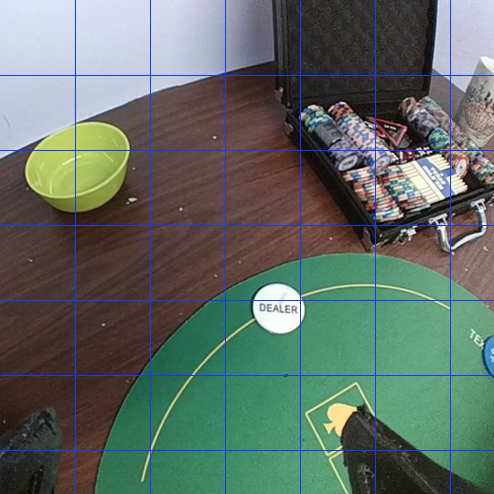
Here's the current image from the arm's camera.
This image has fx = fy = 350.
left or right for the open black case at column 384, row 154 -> right
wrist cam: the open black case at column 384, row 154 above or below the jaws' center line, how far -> up 5 cm
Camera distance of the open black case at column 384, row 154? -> about 35 cm
